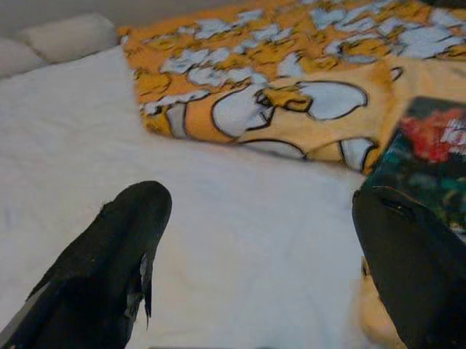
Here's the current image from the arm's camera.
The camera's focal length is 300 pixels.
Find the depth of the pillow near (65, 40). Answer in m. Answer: About 0.943m
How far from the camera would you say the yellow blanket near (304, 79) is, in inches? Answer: About 19.9in
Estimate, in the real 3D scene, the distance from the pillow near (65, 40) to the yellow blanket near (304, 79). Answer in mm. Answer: About 831mm
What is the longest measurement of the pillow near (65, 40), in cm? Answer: About 25.4cm
